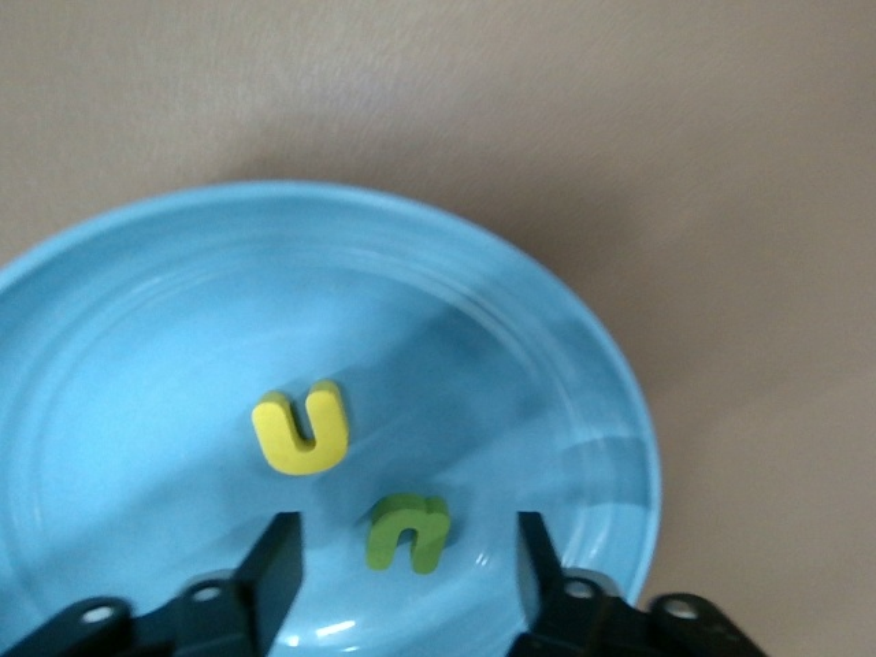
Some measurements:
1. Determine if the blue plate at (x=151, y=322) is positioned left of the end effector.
yes
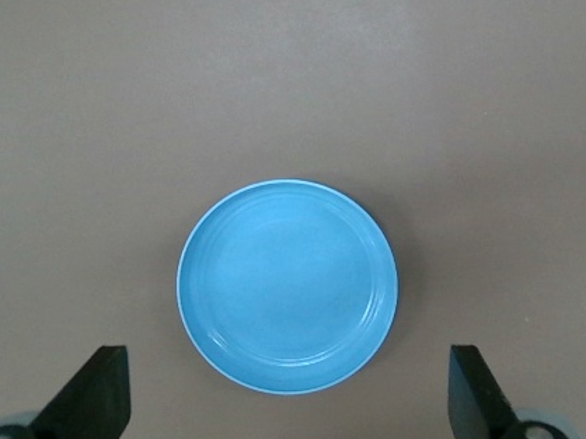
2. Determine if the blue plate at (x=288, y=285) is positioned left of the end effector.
yes
